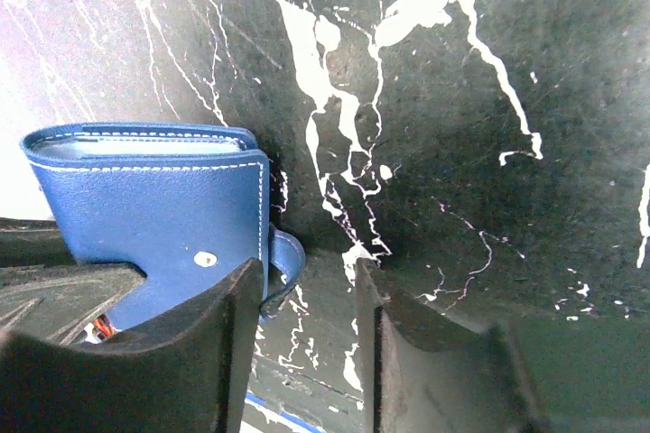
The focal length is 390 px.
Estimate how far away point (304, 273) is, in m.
0.174
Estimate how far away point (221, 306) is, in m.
0.094
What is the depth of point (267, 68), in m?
0.123
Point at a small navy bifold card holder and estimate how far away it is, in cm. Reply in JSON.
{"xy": [157, 187], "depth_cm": 12.6}
